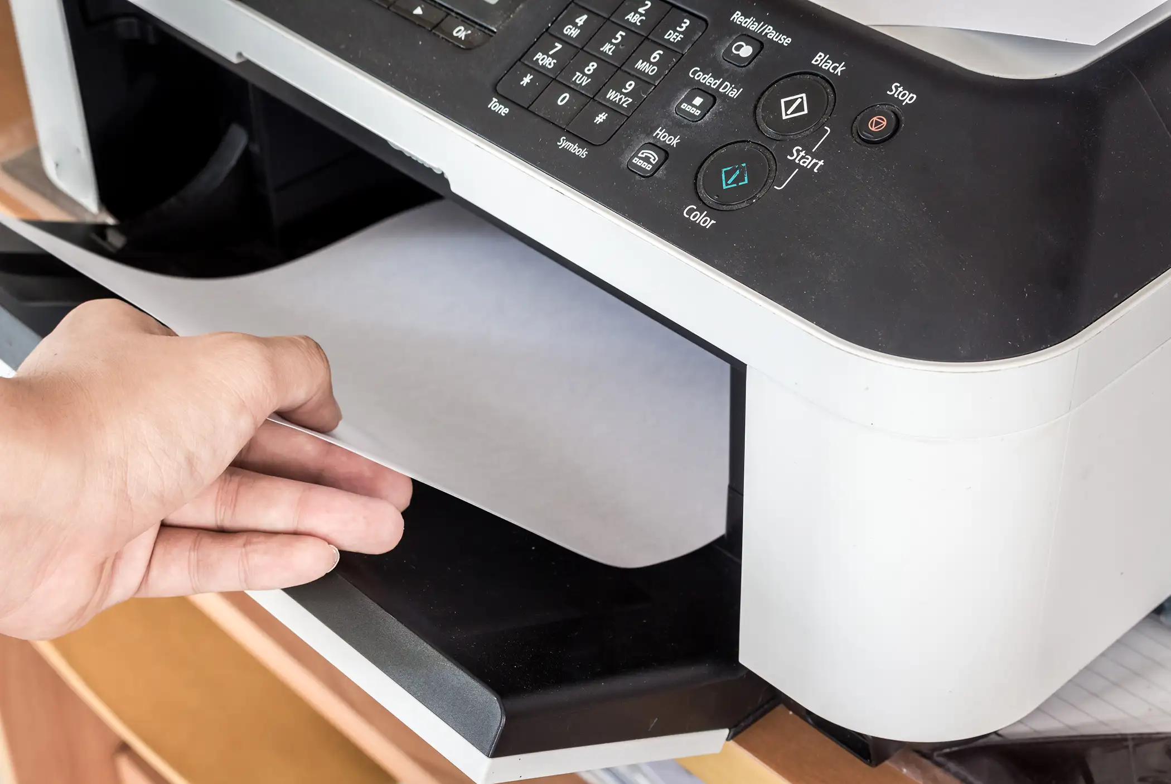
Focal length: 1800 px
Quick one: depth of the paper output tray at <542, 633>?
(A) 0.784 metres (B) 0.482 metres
B

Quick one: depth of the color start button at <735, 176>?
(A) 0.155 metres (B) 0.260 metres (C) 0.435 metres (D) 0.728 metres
C

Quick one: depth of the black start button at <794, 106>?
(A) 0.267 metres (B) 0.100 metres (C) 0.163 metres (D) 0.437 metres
D

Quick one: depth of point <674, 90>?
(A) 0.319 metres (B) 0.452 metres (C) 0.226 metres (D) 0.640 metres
B

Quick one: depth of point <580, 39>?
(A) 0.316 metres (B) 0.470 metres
B

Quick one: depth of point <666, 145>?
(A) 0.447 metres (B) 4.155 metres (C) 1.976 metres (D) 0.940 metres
A

